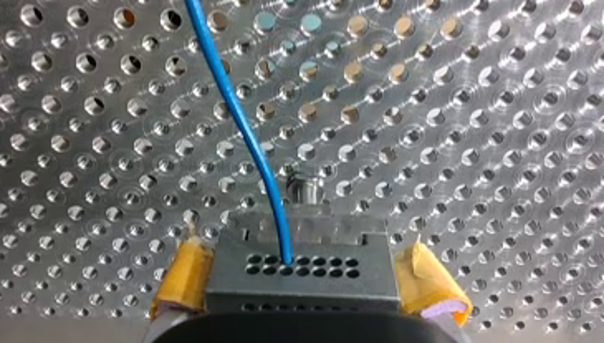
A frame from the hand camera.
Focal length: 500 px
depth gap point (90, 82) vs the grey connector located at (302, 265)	0.115 m
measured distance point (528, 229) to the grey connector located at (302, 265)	0.194 m
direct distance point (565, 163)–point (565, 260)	0.062 m
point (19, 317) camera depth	0.299 m
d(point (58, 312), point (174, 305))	0.225 m
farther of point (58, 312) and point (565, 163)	point (58, 312)
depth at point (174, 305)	0.112 m
